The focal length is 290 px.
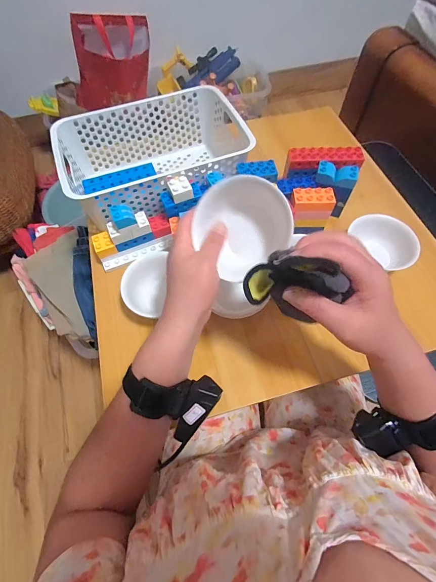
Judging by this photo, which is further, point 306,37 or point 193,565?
point 306,37

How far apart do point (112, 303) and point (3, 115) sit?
1.041m

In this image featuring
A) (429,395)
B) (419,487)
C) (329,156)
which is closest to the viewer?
(419,487)

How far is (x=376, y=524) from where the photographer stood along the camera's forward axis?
21.4cm

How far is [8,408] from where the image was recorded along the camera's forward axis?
0.850 m

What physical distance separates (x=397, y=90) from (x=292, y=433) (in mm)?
959

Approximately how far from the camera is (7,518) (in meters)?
0.729

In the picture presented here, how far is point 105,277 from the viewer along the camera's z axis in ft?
1.594

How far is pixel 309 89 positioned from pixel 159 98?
1347 mm

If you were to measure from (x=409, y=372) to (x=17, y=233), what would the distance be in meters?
0.910

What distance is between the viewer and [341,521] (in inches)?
8.65

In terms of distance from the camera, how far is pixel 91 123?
527 millimetres

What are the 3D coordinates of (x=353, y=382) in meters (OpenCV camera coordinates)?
(0.226, 0.153, 0.490)

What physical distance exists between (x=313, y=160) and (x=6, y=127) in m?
1.101

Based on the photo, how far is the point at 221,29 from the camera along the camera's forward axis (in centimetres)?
143.2

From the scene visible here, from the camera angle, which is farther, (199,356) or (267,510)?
(199,356)

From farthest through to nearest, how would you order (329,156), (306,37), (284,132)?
1. (306,37)
2. (284,132)
3. (329,156)

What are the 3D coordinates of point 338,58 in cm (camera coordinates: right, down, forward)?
(58.4, -112.8, 142.5)

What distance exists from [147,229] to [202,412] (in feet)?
0.975

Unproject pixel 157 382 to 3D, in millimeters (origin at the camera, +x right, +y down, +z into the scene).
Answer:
(-61, 93, 295)

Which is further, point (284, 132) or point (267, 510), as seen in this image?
point (284, 132)

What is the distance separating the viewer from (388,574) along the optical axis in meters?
0.177

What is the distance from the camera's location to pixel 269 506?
0.808ft
